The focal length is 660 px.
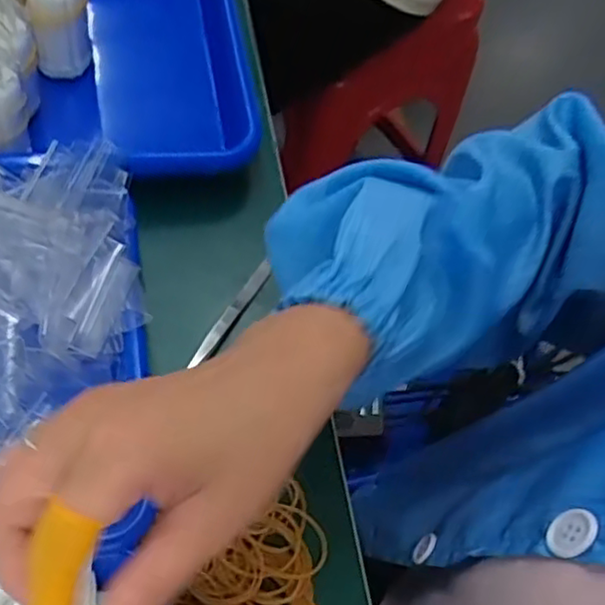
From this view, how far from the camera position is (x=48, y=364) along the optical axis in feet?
1.119

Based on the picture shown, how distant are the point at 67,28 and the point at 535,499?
1.390 feet

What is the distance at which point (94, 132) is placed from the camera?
0.551 metres

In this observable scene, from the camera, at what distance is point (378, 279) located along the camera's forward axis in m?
0.275

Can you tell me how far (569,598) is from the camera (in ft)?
0.842

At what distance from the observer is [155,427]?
20.4 centimetres

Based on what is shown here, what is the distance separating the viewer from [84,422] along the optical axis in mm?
203

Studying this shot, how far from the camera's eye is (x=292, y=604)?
0.311 meters

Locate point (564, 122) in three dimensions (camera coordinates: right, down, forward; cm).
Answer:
(11.3, -7.2, 37.0)

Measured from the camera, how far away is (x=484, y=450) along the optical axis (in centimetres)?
41.6

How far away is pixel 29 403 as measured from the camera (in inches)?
13.38

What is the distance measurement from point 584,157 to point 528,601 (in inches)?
7.64

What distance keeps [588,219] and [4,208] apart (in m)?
0.289

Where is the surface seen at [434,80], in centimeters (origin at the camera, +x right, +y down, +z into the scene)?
(18.8, -32.6, 127.1)

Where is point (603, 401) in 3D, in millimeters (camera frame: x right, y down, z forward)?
(135, 53, 342)
